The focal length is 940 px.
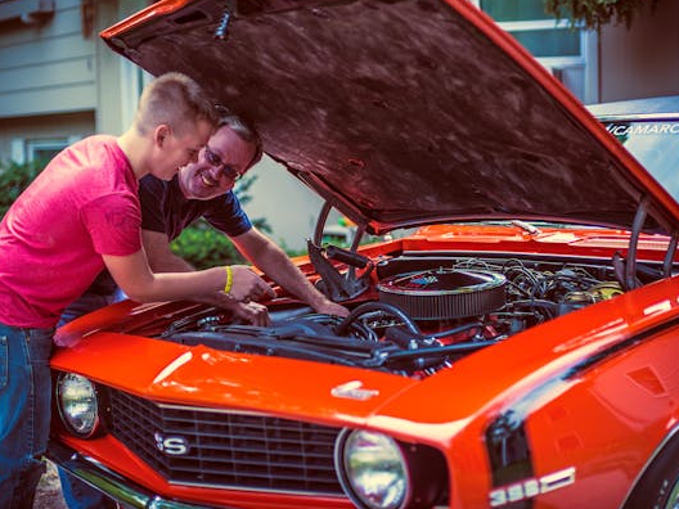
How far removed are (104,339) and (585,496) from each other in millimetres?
1518

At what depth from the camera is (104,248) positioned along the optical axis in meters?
2.58

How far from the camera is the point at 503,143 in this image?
291 cm

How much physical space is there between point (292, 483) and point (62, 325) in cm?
137

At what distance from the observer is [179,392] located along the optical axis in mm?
2277

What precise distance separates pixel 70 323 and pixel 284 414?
1.24 meters

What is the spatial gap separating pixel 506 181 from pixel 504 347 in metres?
1.08

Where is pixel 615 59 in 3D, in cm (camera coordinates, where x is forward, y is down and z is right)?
(765, -158, 224)

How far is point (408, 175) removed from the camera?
3481 mm

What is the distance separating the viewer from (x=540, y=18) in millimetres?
7984

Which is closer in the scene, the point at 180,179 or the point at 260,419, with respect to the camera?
the point at 260,419

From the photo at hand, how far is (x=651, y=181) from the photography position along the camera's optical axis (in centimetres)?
259

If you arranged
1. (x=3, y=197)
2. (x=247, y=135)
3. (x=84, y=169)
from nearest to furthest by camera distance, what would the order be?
(x=84, y=169) → (x=247, y=135) → (x=3, y=197)

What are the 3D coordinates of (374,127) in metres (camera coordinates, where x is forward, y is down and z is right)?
(3.20, -0.43, 0.12)

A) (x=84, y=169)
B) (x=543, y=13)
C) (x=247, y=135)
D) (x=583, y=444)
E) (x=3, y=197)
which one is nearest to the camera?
(x=583, y=444)

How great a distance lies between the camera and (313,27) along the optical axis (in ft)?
8.63

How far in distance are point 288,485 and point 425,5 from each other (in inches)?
47.4

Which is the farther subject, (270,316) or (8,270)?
(270,316)

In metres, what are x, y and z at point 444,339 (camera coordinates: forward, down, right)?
(2.83, 0.26, 0.32)

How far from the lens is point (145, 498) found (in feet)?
7.75

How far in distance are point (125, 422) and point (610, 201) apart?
1606 millimetres

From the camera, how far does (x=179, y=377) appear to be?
2.37 meters

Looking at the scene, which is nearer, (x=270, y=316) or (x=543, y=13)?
(x=270, y=316)
